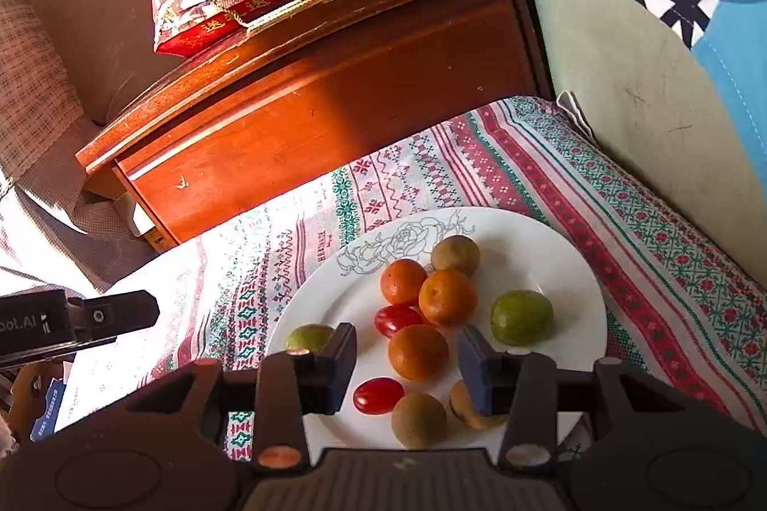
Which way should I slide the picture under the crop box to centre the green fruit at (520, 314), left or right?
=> Left
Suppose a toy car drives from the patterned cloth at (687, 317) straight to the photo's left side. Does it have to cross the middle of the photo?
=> Yes
